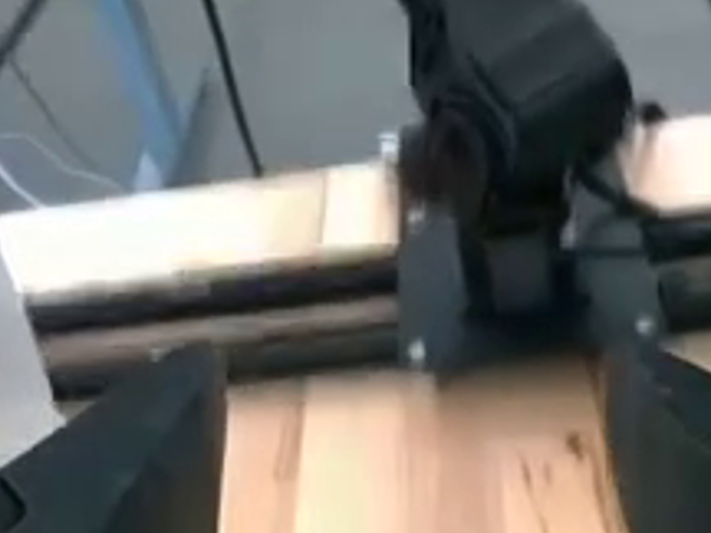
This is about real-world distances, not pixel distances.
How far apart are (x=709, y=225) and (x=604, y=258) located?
0.06 meters

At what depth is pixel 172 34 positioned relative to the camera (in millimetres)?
2930

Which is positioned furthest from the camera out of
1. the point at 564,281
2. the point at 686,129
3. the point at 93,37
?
the point at 93,37

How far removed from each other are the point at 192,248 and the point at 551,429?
0.26 m

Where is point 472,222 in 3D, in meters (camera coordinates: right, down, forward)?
(0.053, -0.021, 0.491)

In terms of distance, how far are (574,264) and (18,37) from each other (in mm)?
2960

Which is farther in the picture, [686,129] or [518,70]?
[686,129]

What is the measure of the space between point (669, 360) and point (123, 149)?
2501 mm

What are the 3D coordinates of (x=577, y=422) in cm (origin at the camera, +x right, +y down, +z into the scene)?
(10.1, 7.1, 49.6)

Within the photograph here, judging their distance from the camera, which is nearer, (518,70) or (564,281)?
(518,70)

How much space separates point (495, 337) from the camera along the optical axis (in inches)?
20.31

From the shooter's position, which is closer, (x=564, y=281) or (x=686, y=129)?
(x=564, y=281)

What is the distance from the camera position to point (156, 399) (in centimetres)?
9.0

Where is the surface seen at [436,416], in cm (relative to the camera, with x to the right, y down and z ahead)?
(3.8, 7.1, 51.6)

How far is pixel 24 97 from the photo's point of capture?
2.84m

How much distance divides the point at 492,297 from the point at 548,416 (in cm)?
6.1

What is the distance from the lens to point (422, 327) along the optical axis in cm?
52.5

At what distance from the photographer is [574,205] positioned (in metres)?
0.57

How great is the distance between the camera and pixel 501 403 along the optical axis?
51.4cm

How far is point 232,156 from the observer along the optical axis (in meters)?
2.40

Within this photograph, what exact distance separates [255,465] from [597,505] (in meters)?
0.16

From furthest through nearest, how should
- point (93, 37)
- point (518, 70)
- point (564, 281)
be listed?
1. point (93, 37)
2. point (564, 281)
3. point (518, 70)

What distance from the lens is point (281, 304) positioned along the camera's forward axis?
58.3cm
